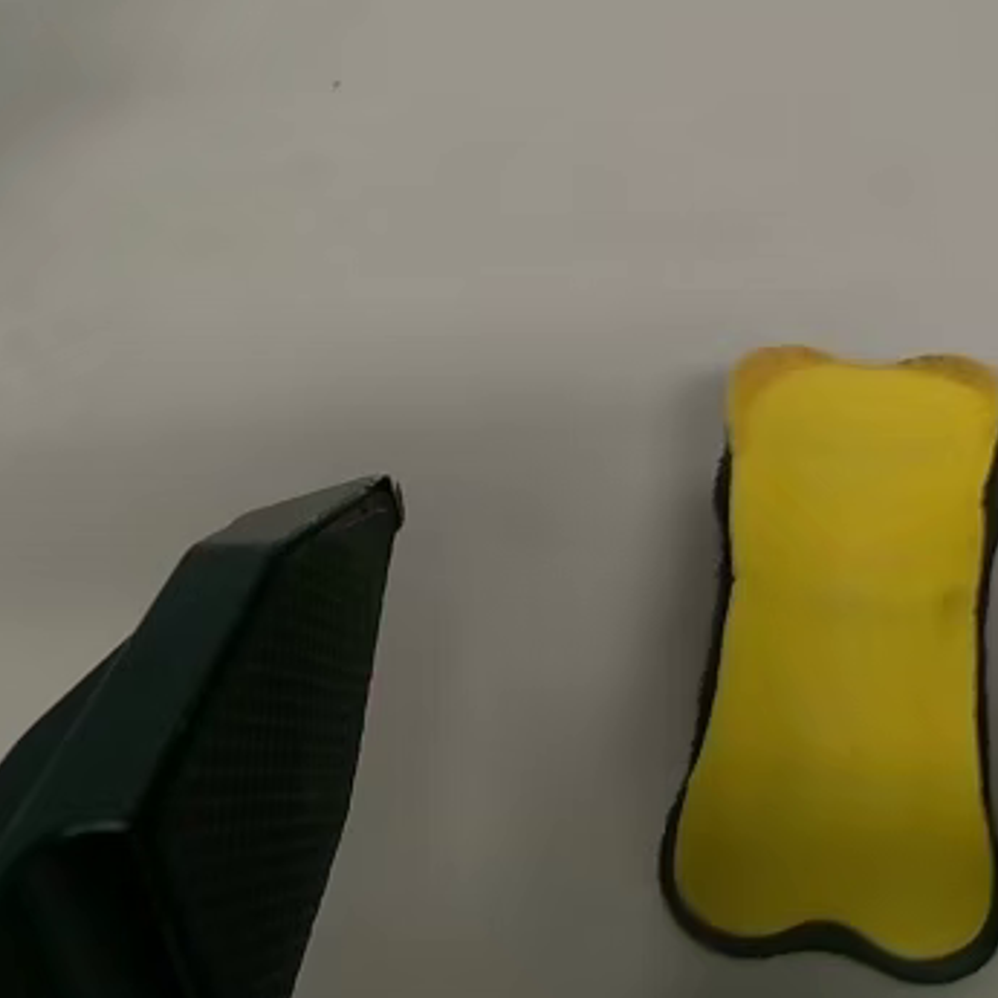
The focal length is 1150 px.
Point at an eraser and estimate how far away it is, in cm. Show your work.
Location: (854, 658)
Opposite edges: (829, 954), (862, 361)
Apparent size = √((862 − 829)² + (954 − 361)²) = 594 px
Physical size ≈ 6.8 cm
Distance from the camera = focal length × physical size ÷ apparent size = 1150 × 6.8 ÷ 594 = 13.2 cm
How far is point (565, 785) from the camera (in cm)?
13.9
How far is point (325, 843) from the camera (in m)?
0.082
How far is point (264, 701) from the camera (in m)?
0.072
